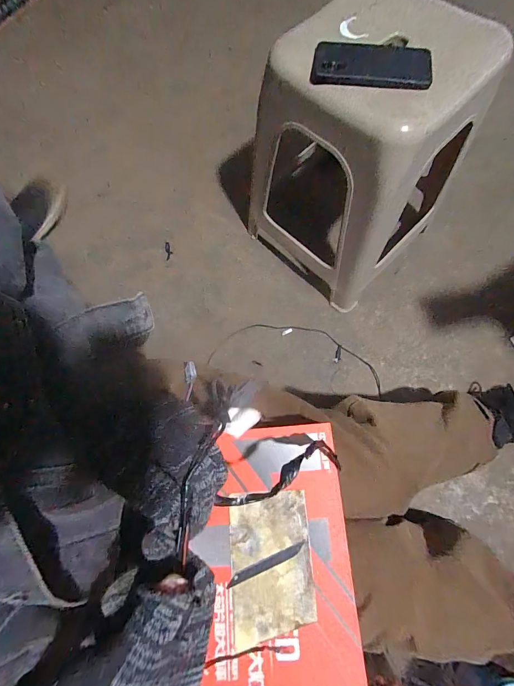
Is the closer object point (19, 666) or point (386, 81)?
point (19, 666)

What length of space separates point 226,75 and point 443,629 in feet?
4.968

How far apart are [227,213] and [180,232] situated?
0.455 feet

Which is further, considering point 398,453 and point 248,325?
point 248,325

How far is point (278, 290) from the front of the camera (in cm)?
83.3

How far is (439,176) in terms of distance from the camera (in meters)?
0.733

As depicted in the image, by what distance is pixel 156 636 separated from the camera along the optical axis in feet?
0.584

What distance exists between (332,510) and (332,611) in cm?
7.7

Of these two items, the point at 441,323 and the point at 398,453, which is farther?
the point at 441,323

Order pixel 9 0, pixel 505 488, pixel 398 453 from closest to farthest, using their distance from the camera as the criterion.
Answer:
1. pixel 398 453
2. pixel 505 488
3. pixel 9 0

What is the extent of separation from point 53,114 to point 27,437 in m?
1.426

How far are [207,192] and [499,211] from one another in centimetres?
80.8

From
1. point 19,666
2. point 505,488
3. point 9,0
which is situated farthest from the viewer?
point 9,0

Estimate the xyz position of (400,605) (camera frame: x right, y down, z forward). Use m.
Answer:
(0.148, 0.269, 0.362)

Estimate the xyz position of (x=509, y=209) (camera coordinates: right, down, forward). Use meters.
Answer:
(0.677, -0.362, 0.862)

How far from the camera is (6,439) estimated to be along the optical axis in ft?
0.682

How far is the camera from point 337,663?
29.3 centimetres

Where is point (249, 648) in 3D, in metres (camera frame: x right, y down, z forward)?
(-0.006, 0.259, 0.302)

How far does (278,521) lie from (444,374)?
621 millimetres

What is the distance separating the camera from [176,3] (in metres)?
1.096

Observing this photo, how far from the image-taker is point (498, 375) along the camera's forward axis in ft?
2.515

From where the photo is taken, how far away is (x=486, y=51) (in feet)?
1.393

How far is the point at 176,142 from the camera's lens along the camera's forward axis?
116.0cm
